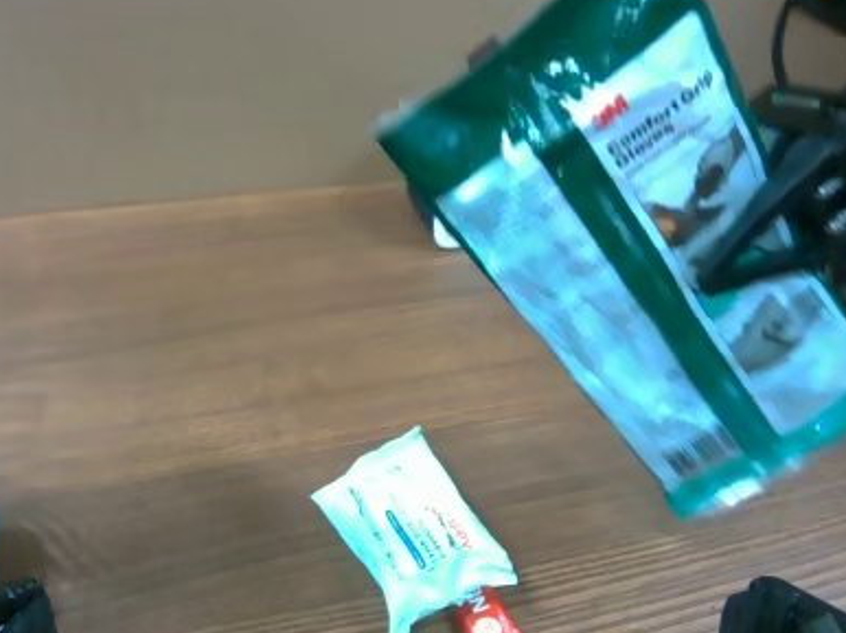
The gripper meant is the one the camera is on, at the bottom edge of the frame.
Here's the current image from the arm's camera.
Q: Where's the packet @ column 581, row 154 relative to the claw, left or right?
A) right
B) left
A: A)
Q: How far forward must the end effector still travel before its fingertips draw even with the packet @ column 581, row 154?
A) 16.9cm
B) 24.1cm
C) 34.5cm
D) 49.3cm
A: B)
